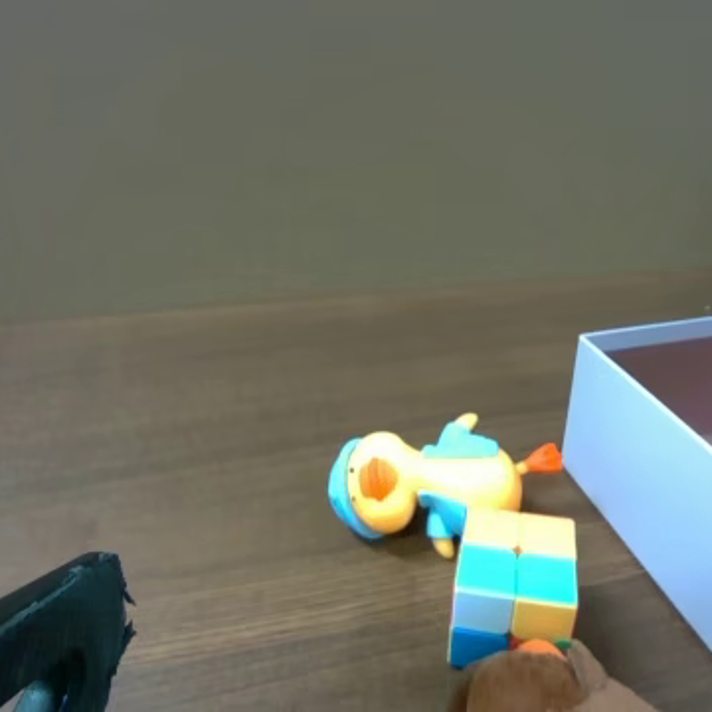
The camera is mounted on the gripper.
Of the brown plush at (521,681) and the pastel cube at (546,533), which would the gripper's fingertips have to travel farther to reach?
pastel cube
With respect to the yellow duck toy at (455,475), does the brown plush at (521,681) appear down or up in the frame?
down
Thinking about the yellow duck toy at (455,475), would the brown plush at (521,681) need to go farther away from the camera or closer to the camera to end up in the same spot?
farther
